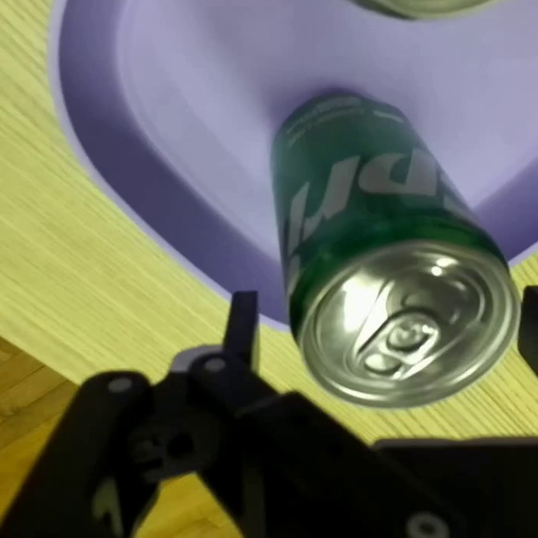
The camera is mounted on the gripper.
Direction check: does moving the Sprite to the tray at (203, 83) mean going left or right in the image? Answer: Left
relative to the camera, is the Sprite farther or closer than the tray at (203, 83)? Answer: Closer
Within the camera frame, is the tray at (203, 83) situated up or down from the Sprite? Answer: Up
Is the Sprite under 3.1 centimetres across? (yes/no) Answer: No
